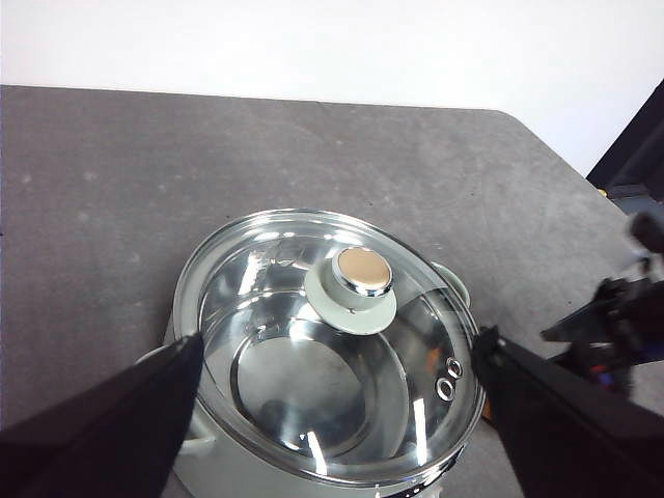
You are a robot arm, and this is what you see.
Alignment to the lid seen at x=337, y=374, two components please: lateral and vertical. Answer in inches. -> 0.1 left / 8.0 down
In the approach direction, what's the distance between the fingertips and the lid seen at x=337, y=374? Answer in inches. -> 10.8
